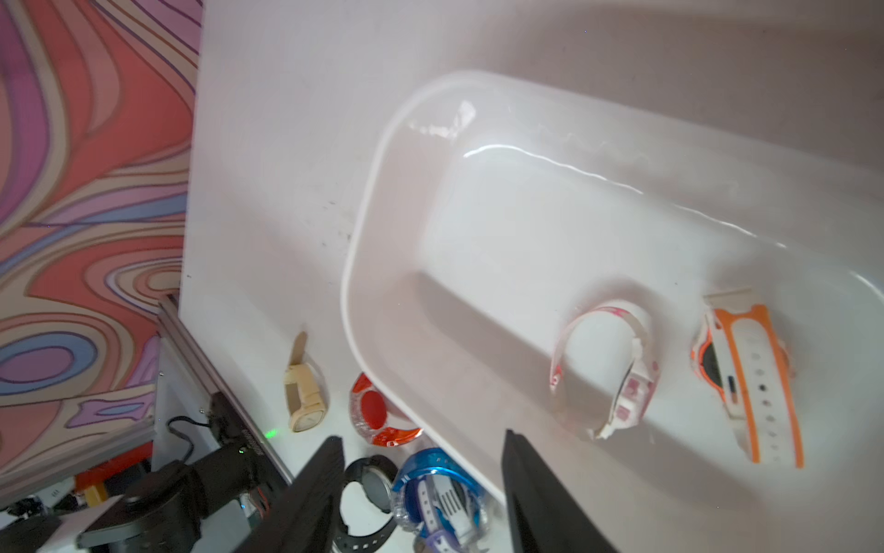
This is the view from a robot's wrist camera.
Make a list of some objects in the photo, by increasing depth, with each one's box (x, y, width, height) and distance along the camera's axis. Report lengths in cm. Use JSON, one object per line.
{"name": "orange and white watch", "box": [691, 289, 113, 179], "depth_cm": 12.5}
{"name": "pink and white watch", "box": [549, 300, 111, 140], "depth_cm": 14.4}
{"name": "black watch", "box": [334, 455, 64, 98], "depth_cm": 28.1}
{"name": "beige watch", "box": [284, 332, 42, 100], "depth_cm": 31.4}

